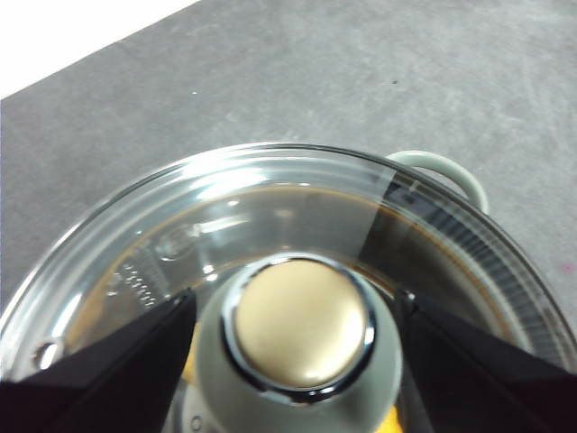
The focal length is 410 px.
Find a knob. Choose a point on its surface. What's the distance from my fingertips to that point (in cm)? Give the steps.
Where the fingertips would meet: at (294, 299), depth ~ 13.3 cm
Knob: at (299, 336), depth ~ 11.9 cm
Ahead = object depth - fingertip depth = 11.9 - 13.3 = -1.4 cm
Right of the fingertips ~ 0.1 cm
Down from the fingertips ~ 0.8 cm
Total distance = sqrt(ahead**2 + right**2 + down**2) = sqrt((-1.4)**2 + 0.1**2 + 0.8**2) = 1.6 cm
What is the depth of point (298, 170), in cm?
23.1
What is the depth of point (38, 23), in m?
0.426
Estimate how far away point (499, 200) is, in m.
0.383
